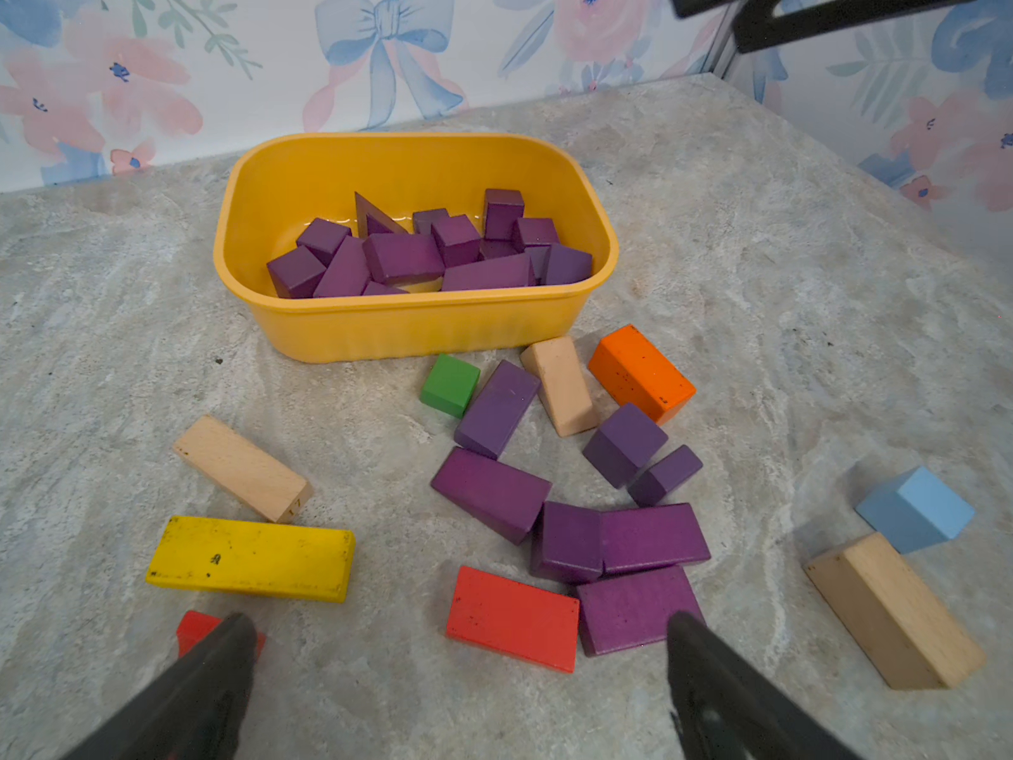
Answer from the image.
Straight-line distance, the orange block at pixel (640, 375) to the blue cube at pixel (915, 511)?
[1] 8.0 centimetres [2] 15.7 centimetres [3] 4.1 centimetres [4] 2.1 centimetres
[2]
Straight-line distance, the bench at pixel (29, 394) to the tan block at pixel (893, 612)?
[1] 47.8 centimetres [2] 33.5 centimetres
[1]
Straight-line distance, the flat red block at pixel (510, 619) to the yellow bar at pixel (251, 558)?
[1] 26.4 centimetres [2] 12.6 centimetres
[2]
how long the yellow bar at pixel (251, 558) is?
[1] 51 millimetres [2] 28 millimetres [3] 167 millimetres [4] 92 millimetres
[4]
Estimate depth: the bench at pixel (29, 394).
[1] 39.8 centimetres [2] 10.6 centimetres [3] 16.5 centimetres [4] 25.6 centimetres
[4]
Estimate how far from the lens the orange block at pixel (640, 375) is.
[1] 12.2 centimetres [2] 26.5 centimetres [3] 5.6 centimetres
[2]
